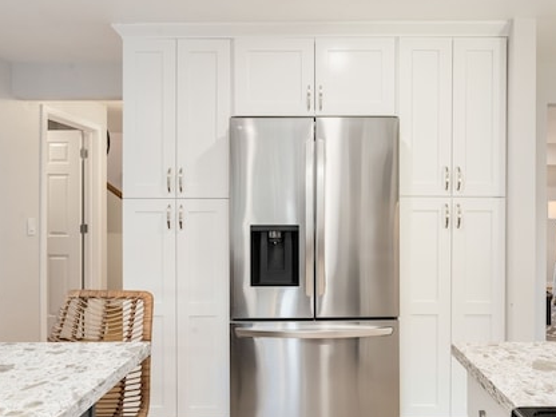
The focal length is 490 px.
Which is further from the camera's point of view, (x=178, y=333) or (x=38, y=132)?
(x=38, y=132)

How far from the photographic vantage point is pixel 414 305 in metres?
2.73

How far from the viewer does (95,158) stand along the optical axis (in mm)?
4818

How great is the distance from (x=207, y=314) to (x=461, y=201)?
62.2 inches

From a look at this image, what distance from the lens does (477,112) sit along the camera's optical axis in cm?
269

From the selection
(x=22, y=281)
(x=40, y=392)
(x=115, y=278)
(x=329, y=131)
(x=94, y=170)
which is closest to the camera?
(x=40, y=392)

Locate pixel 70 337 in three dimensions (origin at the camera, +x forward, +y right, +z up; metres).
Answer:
(1.93, -0.78, -0.49)

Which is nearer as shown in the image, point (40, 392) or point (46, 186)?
point (40, 392)

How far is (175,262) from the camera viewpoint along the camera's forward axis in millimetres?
2844

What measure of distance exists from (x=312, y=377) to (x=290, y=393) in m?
0.14

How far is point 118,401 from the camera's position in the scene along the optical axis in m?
1.83

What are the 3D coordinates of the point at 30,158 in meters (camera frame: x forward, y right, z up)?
(3.98, -1.92, 0.39)

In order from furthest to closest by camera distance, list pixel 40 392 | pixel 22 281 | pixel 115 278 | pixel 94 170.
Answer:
1. pixel 115 278
2. pixel 94 170
3. pixel 22 281
4. pixel 40 392

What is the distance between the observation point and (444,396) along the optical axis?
8.92 feet

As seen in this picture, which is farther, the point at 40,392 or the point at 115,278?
the point at 115,278

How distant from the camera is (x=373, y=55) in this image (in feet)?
8.94

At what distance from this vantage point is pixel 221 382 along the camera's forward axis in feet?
9.25

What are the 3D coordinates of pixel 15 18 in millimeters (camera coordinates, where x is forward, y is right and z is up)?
(2816, -1443, 1053)

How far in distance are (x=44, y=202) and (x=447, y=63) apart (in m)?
3.26

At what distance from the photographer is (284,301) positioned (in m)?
2.56

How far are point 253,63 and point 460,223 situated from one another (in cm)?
149

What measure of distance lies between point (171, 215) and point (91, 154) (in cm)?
233

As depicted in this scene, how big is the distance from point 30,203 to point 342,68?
271 cm
